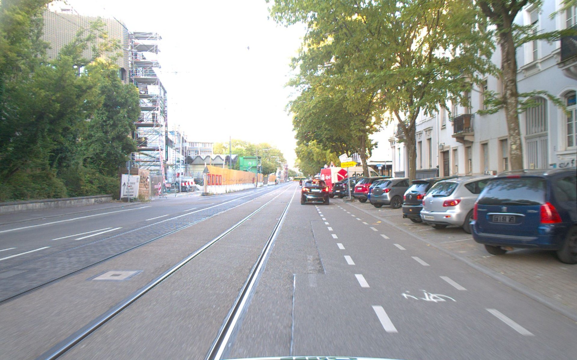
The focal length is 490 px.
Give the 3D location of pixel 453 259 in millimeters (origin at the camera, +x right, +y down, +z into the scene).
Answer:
(3118, 1535, 9410)

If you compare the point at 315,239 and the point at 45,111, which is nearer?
the point at 315,239

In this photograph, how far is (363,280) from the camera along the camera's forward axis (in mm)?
7451

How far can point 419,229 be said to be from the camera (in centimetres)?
1440

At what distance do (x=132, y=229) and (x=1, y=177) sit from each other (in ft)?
44.1

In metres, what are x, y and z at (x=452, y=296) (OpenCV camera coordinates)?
(2.12, 1.52, 6.45)

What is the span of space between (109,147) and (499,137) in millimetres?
26687

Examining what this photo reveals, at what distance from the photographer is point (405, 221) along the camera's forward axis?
56.3 ft

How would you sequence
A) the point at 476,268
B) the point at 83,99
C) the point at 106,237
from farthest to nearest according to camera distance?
1. the point at 83,99
2. the point at 106,237
3. the point at 476,268

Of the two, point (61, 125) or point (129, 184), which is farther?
point (129, 184)

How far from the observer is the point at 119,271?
8153 millimetres

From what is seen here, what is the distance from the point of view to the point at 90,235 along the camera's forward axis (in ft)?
47.0

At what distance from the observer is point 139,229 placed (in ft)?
51.8

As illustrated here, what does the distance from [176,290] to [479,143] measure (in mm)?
23239

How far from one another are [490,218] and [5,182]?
25107 mm

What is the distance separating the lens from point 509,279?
24.4ft

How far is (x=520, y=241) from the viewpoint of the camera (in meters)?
8.31

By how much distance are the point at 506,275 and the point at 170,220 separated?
1420cm

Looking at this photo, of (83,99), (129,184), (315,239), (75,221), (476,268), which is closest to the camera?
(476,268)

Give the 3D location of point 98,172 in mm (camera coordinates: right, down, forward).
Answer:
(-14748, -326, 36709)

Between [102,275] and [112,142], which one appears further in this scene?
[112,142]

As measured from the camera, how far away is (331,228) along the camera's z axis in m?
15.4

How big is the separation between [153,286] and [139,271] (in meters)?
1.26
